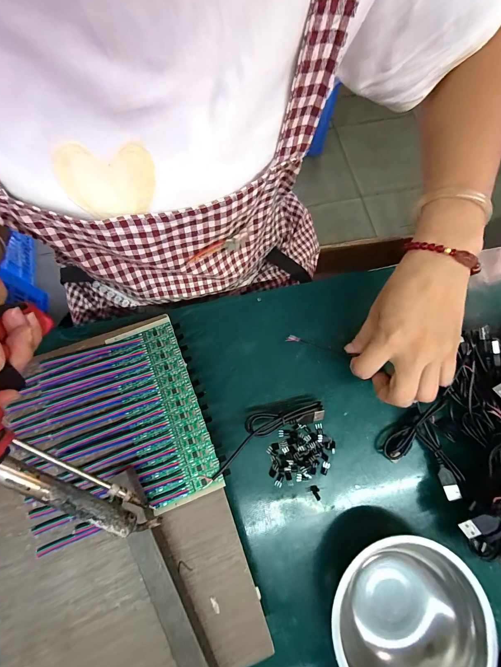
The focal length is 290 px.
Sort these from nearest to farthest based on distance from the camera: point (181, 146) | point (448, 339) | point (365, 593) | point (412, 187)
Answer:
point (181, 146) → point (448, 339) → point (365, 593) → point (412, 187)

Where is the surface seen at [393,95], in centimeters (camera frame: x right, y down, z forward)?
(12.9, -21.4, 25.0)

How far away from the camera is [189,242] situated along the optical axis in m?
0.25

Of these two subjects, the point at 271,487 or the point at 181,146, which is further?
the point at 271,487

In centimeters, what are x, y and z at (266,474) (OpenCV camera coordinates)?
(1.7, 14.2, 28.8)

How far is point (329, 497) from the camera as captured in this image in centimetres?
28.3

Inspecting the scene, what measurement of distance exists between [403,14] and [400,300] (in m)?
0.20

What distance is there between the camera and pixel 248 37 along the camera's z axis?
15.0 centimetres

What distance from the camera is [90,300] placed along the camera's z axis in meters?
0.46

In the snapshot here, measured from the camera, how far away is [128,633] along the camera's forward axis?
23.0cm

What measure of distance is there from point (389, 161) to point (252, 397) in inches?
57.30

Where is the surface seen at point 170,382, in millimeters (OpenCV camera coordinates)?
(-75, 47, 275)

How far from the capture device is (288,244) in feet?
1.43

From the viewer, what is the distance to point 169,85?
6.31 inches

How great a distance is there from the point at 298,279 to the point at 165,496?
33.5 centimetres

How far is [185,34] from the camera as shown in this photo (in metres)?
0.14

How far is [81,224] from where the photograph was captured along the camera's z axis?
0.677 ft

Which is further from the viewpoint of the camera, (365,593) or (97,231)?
(365,593)

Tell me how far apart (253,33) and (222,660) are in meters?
0.42

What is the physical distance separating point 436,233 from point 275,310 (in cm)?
16.5

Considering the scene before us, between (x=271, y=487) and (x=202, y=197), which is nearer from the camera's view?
(x=202, y=197)

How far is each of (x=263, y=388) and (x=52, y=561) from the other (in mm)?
227

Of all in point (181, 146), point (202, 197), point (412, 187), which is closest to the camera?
point (181, 146)
